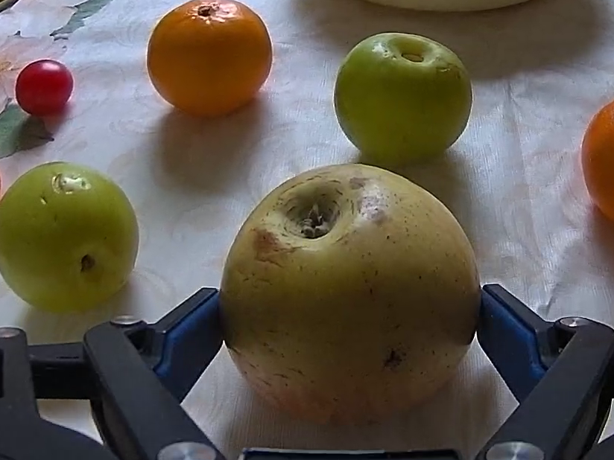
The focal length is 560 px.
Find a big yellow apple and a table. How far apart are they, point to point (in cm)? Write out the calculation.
Big yellow apple: pixel (349, 295), depth ≈ 11.3 cm
Table: pixel (574, 68), depth ≈ 24.9 cm
Difference across the image ≈ 13.1 cm
Depth difference = 24.9 - 11.3 = 13.6 cm
Distance = sqrt(difference across the image^2 + depth difference^2) = sqrt(13.1^2 + 13.6^2) = 18.9 cm
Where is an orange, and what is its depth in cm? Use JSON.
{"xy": [209, 57], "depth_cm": 21.7}
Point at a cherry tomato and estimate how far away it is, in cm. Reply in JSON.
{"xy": [43, 87], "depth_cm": 24.6}
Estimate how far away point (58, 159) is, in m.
0.23
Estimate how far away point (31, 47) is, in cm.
31.1
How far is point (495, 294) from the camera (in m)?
0.13
